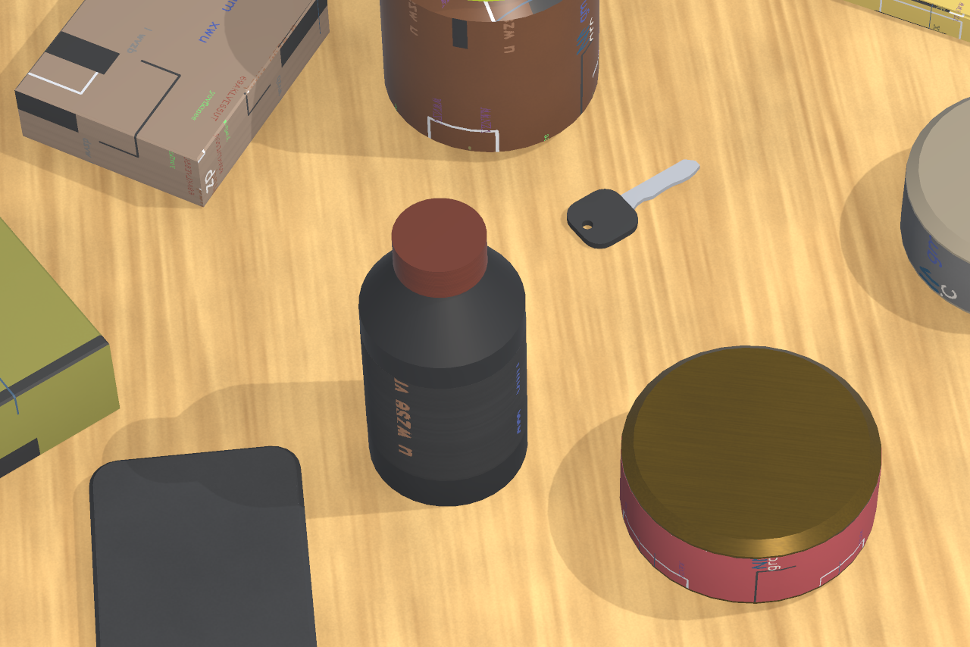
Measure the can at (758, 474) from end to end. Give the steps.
Physical size ≈ 8.4 cm
Edges: (620, 470), (879, 478)
Apparent size = √((879 - 620)² + (478 - 470)²) = 259 px
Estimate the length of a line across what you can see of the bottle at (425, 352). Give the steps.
Physical size ≈ 5.3 cm
Edges: (362, 354), (526, 350)
Apparent size = √((526 - 362)² + (354 - 350)²) = 164 px
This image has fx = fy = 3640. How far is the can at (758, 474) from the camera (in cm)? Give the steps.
Distance = focal length · physical size / apparent size = 3640 · 8.4 / 259 = 118.1 cm
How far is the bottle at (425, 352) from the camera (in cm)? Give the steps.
Distance = focal length · physical size / apparent size = 3640 · 5.3 / 164 = 117.6 cm
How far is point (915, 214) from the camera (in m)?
1.246
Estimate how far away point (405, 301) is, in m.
1.147
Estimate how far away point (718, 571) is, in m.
1.169
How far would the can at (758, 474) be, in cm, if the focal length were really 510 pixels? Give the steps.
Distance = focal length · physical size / apparent size = 510 · 8.4 / 259 = 16.5 cm
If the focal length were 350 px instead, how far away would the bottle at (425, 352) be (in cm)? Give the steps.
Distance = focal length · physical size / apparent size = 350 · 5.3 / 164 = 11.3 cm
